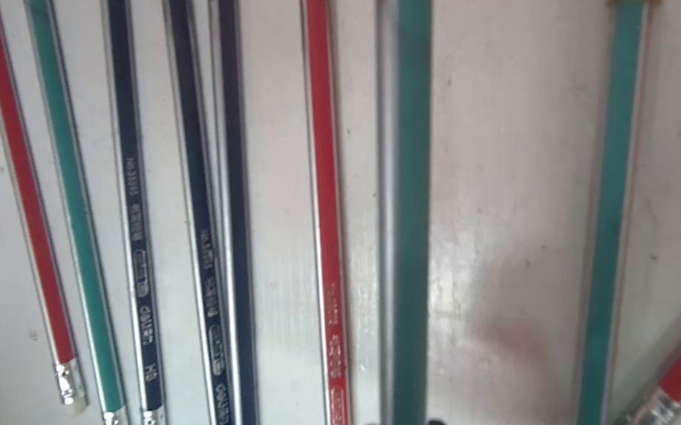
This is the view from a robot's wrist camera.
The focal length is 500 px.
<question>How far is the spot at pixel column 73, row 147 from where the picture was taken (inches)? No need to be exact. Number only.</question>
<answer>7</answer>
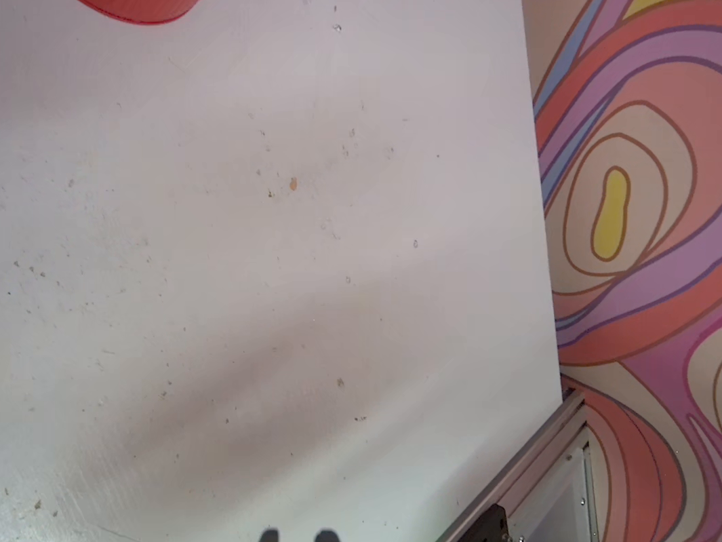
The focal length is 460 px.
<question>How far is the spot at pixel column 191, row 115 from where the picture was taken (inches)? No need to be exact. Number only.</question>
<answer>10</answer>
